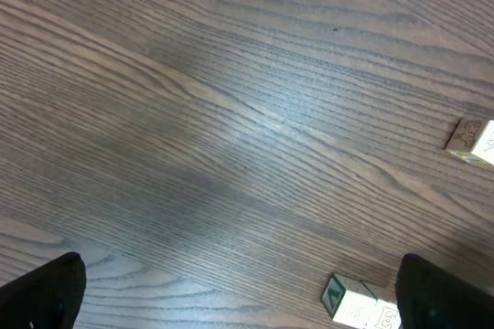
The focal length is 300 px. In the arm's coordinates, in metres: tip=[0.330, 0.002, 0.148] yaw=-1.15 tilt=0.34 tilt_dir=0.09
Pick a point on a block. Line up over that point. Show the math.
Block: at (482, 141)
Where the gripper would land: (214, 180)
Gap right in the picture ≈ 0.212 m
Gap up in the picture ≈ 0.035 m
Picture right, in the arm's axes = (cos(yaw), sin(yaw)) = (cos(-1.15), sin(-1.15)) = (0.408, -0.913)
Picture up, in the arm's axes = (-sin(yaw), cos(yaw)) = (0.913, 0.408)
Move = gap right × picture right + gap up × picture up = 0.212 × (0.408, -0.913) + 0.035 × (0.913, 0.408) = (0.118, -0.179) m
Goal = tip + move = (0.330, 0.002) + (0.118, -0.179) = (0.448, -0.177) m
Distance to move = √(0.118² + (-0.179)²) = 0.214 m
Lined up before moving (within 0.02 m)? 0.214 ≥ 0.02, so no
